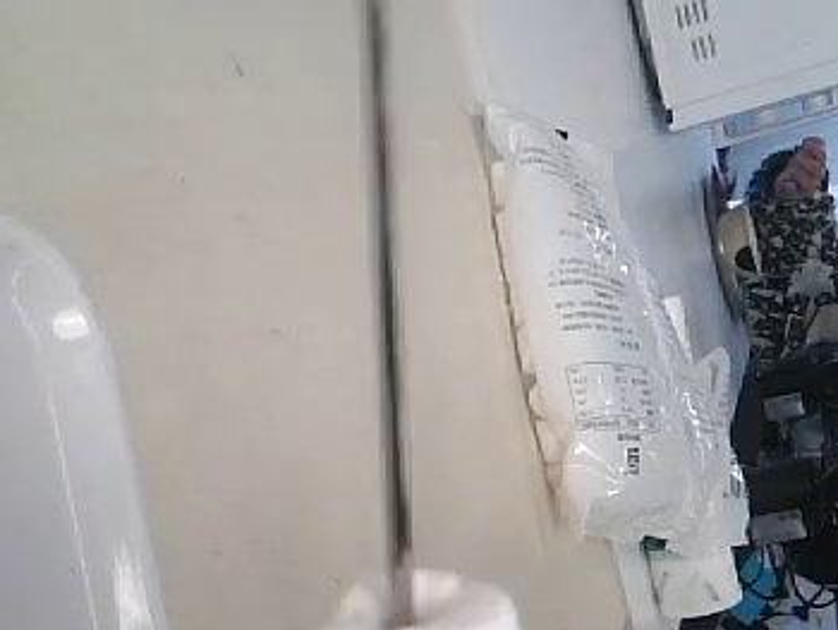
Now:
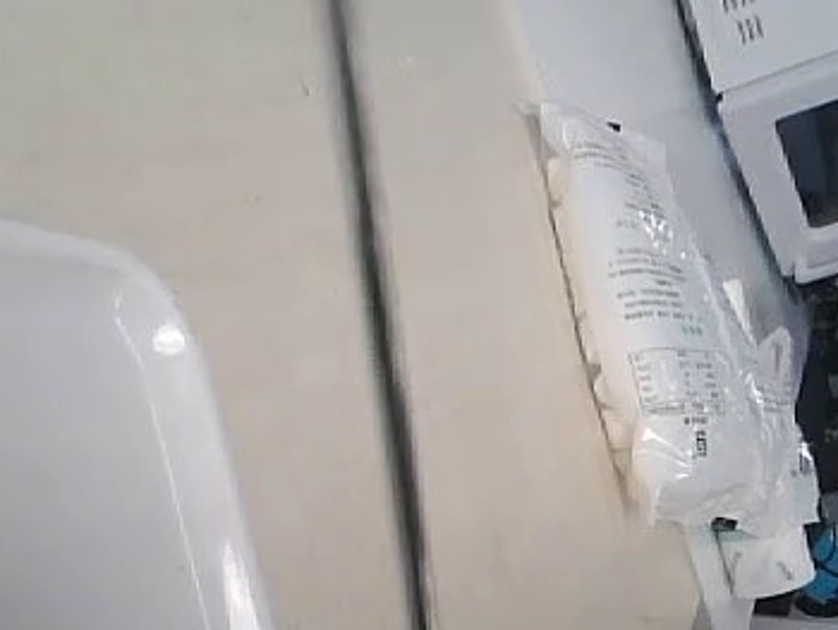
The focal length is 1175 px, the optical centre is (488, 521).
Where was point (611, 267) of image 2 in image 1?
[552, 276]
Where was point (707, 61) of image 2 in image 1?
[659, 76]
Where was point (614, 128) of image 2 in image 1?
[561, 135]
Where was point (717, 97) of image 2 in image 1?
[667, 112]
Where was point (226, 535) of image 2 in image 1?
[122, 536]
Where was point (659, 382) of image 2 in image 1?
[595, 395]
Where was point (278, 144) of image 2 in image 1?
[207, 126]
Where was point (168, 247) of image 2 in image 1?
[78, 226]
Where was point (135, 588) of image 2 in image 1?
[16, 590]
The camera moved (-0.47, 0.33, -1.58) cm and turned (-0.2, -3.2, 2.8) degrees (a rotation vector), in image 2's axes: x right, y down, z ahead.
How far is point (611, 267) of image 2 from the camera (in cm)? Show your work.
Match in image 1: (552, 276)
Lens distortion: small
Corrected for the turn = (552, 276) rotated by (0.2, 3.2, -2.8) degrees = (606, 266)
Disparity in x = 606 - 611 = -5 px, too small to triangulate
Depth ≈ 70.9 cm
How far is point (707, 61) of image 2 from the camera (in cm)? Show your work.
Match in image 1: (659, 76)
Lens distortion: small
Corrected for the turn = (659, 76) rotated by (0.2, 3.2, -2.8) degrees = (704, 58)
Disparity in x = 704 - 707 = -3 px, too small to triangulate
Depth ≈ 141.2 cm
